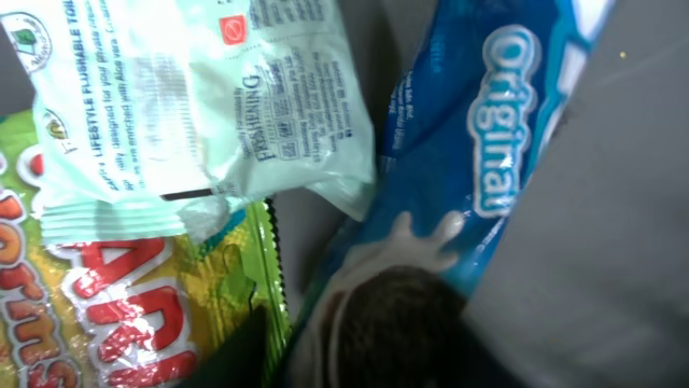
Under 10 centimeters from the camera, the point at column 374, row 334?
yes

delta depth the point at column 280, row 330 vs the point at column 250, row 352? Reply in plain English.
Estimated 2.4 centimeters.

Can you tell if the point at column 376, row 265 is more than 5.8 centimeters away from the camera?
yes

